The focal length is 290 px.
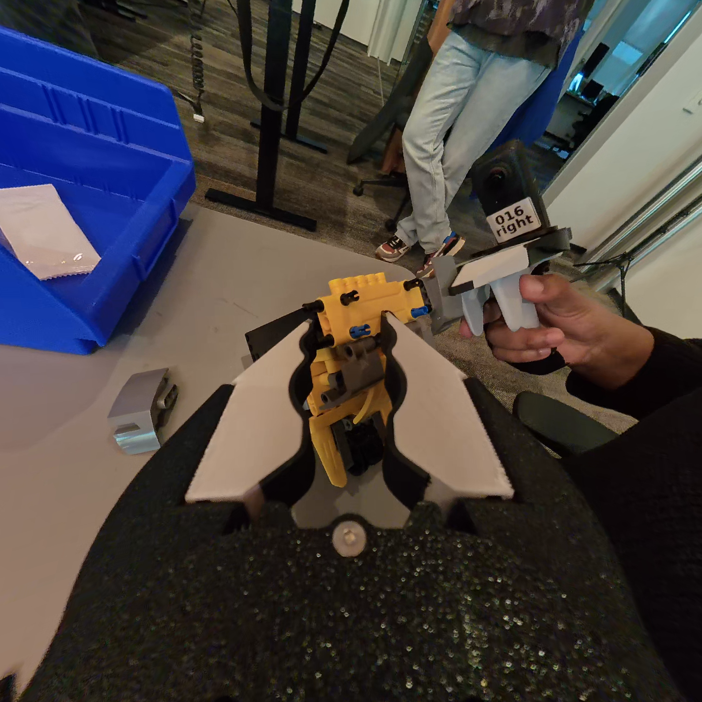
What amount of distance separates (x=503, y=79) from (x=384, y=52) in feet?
17.043

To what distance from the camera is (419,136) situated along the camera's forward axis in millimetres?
1282

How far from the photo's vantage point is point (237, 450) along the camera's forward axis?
72 millimetres

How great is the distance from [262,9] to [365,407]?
21.428ft

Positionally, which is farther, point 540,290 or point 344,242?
point 344,242

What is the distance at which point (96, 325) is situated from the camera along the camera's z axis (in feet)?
0.557

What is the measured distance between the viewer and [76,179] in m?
0.282

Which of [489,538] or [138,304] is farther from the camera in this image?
[138,304]

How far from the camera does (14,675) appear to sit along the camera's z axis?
12.1cm

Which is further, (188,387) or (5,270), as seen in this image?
(188,387)

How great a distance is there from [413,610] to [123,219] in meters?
0.361

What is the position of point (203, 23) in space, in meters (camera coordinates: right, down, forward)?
(-1.536, -3.401, 3.060)

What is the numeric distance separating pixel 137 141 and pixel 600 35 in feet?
12.681

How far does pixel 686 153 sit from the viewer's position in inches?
79.04

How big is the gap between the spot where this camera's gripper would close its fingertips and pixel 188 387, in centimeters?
13.6

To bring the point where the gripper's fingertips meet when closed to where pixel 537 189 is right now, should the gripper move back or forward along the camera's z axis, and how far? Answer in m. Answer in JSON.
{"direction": "forward", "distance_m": 0.105}

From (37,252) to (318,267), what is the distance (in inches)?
9.03

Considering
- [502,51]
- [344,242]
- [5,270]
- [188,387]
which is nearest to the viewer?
[5,270]

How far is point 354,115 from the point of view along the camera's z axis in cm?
290.3

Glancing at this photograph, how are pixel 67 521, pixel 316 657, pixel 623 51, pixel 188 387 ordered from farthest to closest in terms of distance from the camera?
pixel 623 51, pixel 188 387, pixel 67 521, pixel 316 657

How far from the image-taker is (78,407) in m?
0.183

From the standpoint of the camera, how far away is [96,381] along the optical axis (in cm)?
19.5

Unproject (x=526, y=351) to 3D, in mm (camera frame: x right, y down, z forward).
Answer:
(153, 0, 257)

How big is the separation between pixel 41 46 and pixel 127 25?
12.001 ft

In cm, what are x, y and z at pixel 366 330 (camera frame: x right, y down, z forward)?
(0.8, -1.0, 14.2)

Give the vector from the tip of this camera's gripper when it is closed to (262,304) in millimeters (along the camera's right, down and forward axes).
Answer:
(-83, -29, 123)

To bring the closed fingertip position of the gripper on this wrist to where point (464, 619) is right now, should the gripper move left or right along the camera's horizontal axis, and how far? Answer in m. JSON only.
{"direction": "right", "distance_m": 0.017}
